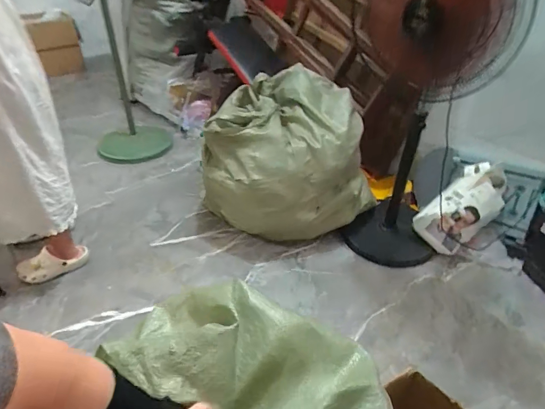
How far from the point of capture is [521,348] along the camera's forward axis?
130.7cm

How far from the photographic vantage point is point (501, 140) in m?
1.55

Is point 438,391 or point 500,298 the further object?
point 500,298

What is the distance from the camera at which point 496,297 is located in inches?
57.05

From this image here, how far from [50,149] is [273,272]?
0.89 m

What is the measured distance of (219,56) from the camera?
225.9 centimetres

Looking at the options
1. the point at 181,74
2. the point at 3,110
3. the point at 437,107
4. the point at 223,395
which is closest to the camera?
the point at 223,395

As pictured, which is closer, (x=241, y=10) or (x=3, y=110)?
(x=3, y=110)

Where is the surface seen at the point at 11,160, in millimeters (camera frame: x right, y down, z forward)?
(-784, -133, 1145)

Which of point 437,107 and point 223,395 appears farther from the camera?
point 437,107

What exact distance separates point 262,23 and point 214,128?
0.94 meters

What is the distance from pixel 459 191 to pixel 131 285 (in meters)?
1.35

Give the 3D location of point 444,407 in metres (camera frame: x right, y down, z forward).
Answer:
(0.341, 0.403, 0.757)

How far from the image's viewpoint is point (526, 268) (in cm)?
151.4

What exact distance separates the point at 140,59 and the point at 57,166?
145.8 cm

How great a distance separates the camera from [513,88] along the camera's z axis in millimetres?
1383

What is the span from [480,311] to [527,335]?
0.16 meters

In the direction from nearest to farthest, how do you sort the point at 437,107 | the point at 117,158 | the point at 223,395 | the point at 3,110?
the point at 223,395 < the point at 3,110 < the point at 437,107 < the point at 117,158

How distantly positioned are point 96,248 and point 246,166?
0.76m

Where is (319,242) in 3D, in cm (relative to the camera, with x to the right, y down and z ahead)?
(20.0, 15.9, 161.8)

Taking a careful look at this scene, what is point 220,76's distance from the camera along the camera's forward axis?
2.24 m

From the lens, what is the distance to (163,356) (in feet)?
1.90

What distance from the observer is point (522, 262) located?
1.52 meters
